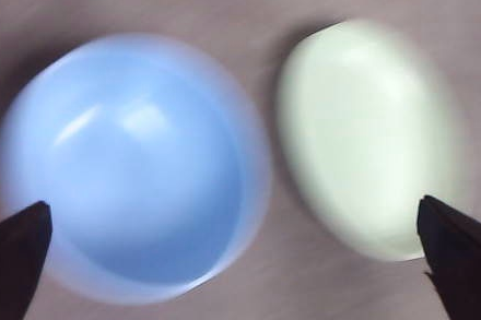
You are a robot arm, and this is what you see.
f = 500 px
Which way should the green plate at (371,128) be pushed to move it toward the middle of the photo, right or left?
left

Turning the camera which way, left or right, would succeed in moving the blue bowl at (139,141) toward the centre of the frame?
left

